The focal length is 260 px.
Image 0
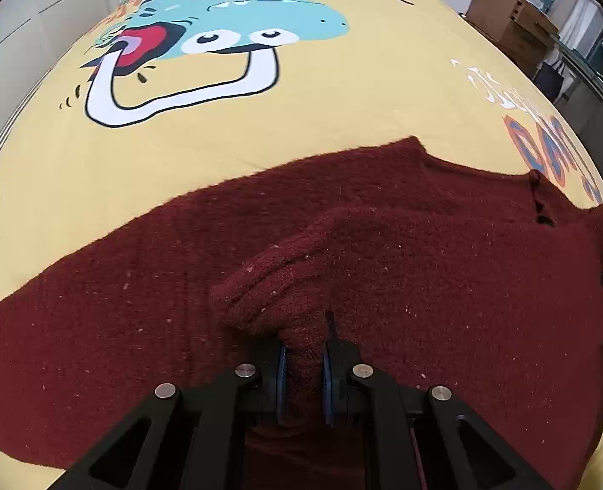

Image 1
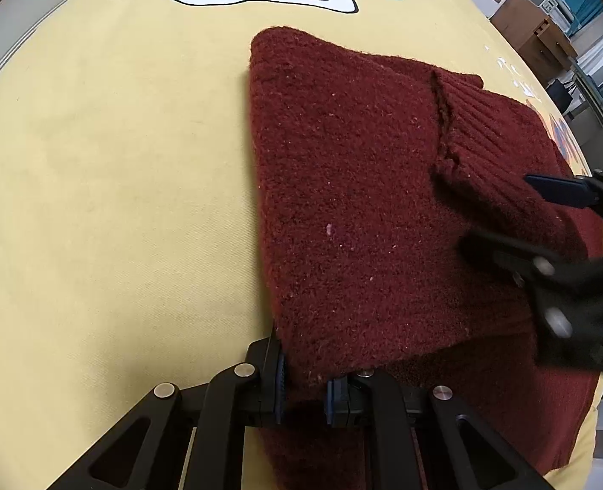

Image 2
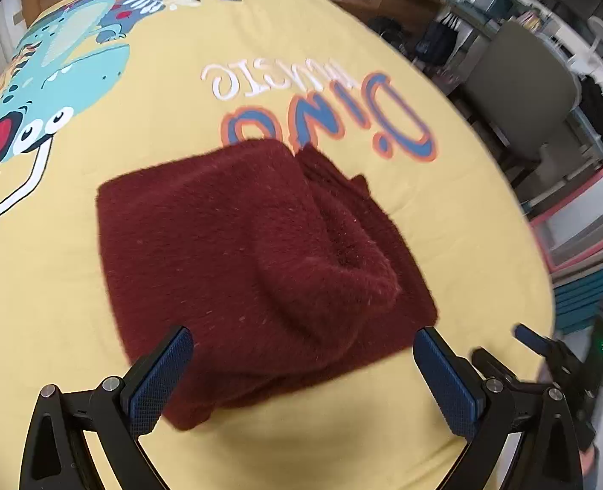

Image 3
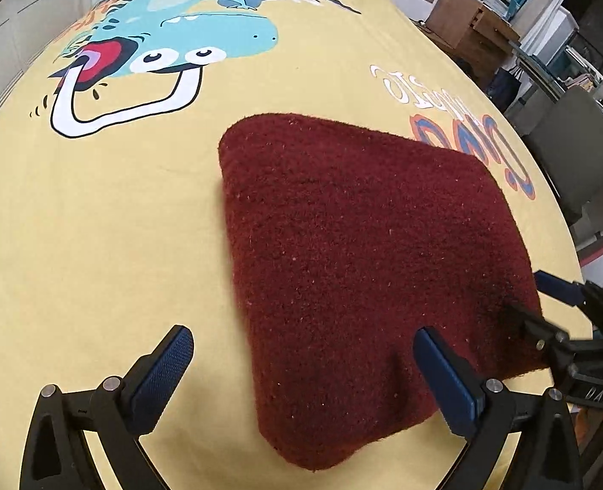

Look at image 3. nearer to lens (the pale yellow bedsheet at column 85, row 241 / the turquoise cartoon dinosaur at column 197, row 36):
the pale yellow bedsheet
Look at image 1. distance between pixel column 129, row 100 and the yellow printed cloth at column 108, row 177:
2 inches
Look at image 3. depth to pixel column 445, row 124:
14 inches
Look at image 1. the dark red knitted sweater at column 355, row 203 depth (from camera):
3 inches
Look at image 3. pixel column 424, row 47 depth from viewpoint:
24 inches
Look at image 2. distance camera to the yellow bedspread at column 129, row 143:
11 inches
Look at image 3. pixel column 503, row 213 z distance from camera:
7 inches
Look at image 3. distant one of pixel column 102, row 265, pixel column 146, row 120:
pixel column 146, row 120
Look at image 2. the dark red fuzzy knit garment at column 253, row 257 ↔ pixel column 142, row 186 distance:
5 inches
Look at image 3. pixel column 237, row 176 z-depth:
6 inches
